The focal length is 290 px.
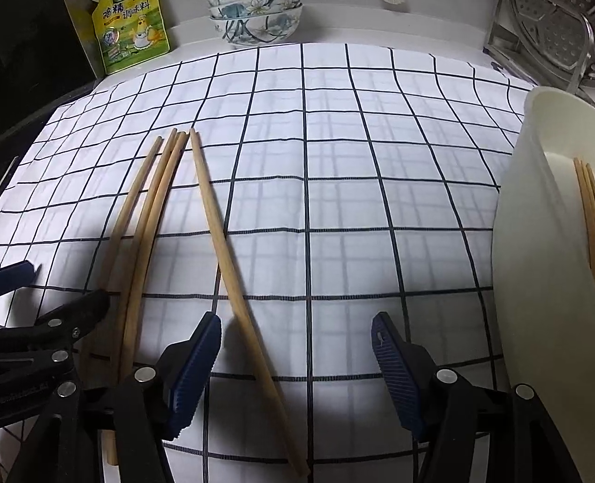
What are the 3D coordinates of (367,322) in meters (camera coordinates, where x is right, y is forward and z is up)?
(0.033, 0.128, -0.038)

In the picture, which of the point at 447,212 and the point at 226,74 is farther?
the point at 226,74

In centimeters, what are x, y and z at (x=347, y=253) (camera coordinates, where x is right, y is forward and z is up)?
(2.6, 14.8, -0.6)

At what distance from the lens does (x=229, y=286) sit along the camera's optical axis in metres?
0.139

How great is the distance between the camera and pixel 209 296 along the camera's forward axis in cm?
13.8

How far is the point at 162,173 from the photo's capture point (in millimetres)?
185

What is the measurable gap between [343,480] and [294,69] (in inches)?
12.66

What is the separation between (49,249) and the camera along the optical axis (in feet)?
0.528

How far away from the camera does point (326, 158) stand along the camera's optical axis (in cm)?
18.6

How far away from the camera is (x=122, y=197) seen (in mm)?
181

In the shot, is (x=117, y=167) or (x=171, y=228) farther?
(x=117, y=167)

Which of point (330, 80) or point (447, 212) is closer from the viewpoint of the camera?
point (447, 212)

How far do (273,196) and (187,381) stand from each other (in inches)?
4.68

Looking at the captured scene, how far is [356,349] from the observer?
0.122 meters

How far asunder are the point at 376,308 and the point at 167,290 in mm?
109

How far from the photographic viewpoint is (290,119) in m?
0.212

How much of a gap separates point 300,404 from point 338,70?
0.930ft

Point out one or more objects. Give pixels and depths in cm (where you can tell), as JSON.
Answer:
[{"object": "metal steamer rack", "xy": [573, 19]}, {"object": "cream tray", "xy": [526, 260], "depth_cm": 8.8}, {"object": "yellow seasoning pouch", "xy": [129, 22]}, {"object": "white checked cloth", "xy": [341, 196], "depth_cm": 16.8}]
